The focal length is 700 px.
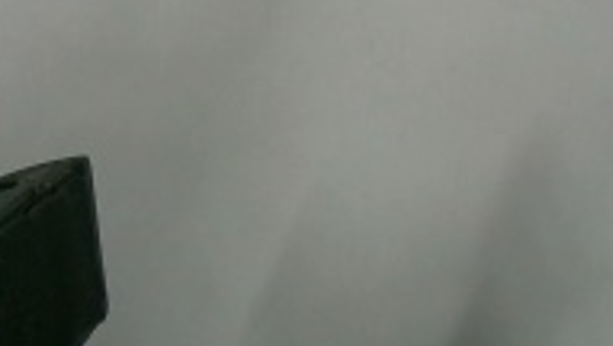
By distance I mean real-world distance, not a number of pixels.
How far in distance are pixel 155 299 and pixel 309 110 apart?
0.168 feet

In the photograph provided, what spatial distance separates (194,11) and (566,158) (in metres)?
0.092

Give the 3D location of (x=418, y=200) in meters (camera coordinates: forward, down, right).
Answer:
(0.151, 0.006, 0.025)

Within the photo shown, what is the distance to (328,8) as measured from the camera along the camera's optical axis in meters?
0.163

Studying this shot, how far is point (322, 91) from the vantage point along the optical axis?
0.516 ft

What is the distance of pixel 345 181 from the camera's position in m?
0.152

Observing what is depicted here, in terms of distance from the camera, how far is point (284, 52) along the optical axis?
0.160 meters

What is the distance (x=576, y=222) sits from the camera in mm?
151

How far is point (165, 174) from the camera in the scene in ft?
0.495

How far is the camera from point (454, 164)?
153 millimetres

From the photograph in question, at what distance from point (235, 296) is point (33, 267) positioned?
0.068 meters

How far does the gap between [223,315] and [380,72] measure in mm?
64

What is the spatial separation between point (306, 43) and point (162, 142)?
0.129ft

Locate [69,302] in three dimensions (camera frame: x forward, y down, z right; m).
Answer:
(0.088, 0.016, -0.028)

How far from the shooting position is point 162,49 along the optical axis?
0.521 ft

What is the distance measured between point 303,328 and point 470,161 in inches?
2.03

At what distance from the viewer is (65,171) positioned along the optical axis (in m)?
0.089

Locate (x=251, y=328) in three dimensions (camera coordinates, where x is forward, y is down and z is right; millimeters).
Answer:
(143, 31, -11)
